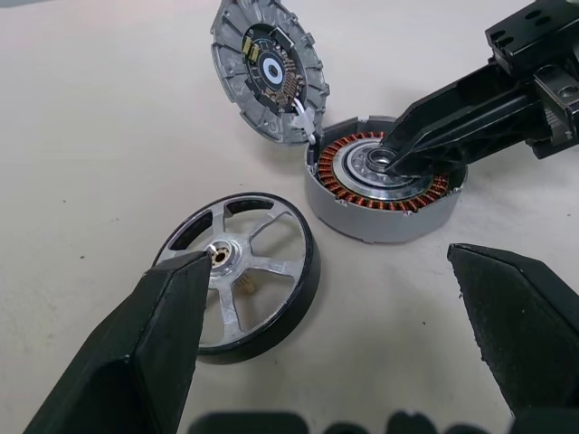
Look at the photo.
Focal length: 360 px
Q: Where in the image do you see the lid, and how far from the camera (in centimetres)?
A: (269,73), 20.5 cm
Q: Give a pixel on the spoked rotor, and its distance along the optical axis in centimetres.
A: (240,266), 15.3 cm
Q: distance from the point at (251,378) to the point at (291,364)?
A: It's about 1.8 cm.
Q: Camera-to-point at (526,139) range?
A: Roughly 17.4 cm from the viewpoint.
